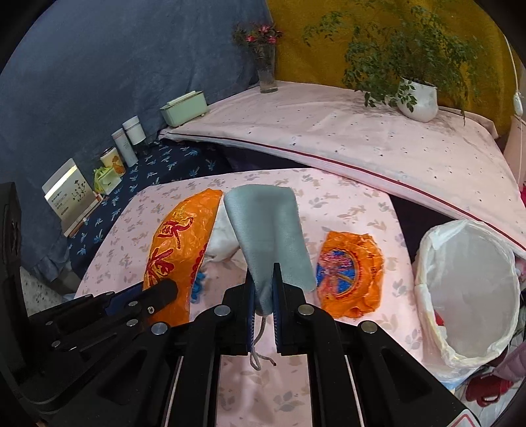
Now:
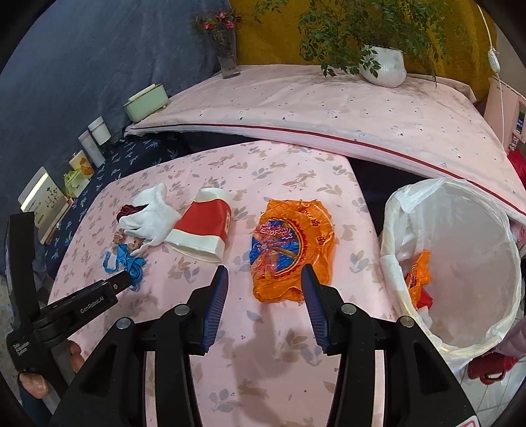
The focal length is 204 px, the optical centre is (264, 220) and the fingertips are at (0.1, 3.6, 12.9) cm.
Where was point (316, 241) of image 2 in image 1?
[369, 270]
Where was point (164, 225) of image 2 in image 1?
[229, 243]
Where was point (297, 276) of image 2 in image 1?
[355, 298]
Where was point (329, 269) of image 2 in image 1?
[380, 294]
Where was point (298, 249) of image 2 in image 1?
[355, 276]
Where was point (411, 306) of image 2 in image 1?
[435, 324]
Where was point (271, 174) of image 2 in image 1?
[326, 205]
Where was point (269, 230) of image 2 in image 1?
[332, 258]
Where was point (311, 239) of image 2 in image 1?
[365, 269]
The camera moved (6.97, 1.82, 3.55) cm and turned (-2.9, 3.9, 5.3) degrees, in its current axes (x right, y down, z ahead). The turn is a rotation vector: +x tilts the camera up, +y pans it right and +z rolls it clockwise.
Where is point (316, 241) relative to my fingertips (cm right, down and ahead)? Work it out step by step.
Same point in image 1: (369, 270)
Lens distortion: too large to triangulate
Depth ≈ 20.7 cm
Right of the camera = (x − centre x) × depth ÷ focal length = (316 − 264) × 20.7 ÷ 204 = 5.3 cm
Down from the camera = (y − centre y) × depth ÷ focal length = (241 − 220) × 20.7 ÷ 204 = 2.1 cm
From the fingertips = (right, down, depth) − fingertips = (5.3, 2.1, 20.7) − (0.1, 3.6, 12.9) = (5.2, -1.5, 7.8) cm
Between the fingers? no
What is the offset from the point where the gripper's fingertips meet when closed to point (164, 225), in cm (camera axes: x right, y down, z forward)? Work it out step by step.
Same point in image 1: (229, 243)
Lens distortion: too large to triangulate
Depth ≈ 25.2 cm
Right of the camera ≈ -13.5 cm
Down from the camera ≈ 0.6 cm
From the fingertips = (right, down, depth) − fingertips = (-13.5, 0.6, 25.2) − (0.1, 3.6, 12.9) = (-13.6, -3.0, 12.3) cm
Between the fingers? no
